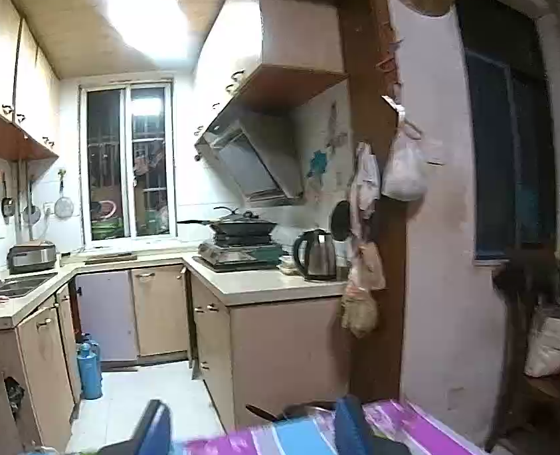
How far away from the viewer does pixel x=513, y=63 sit? approximately 158 cm
Please report the distance between the lens and pixel x=227, y=291. approximately 145 cm
How far back from the lens is pixel x=227, y=22? approximately 183 cm
Give the range difference of pixel x=246, y=271 relative to pixel x=277, y=48. approximately 50 cm
Estimate, in the real 3D scene, the distance from pixel x=277, y=48 to pixel x=227, y=291. approximately 91 cm
